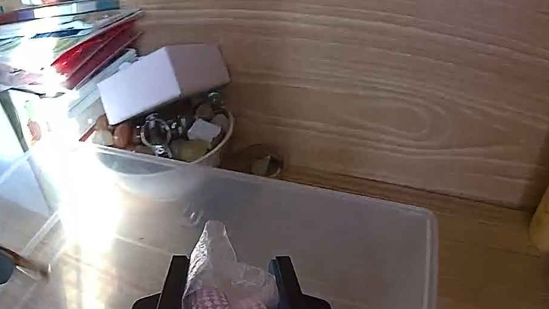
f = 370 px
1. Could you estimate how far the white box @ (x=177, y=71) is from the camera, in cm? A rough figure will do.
23 centimeters
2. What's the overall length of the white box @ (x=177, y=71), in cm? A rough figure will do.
10 centimeters
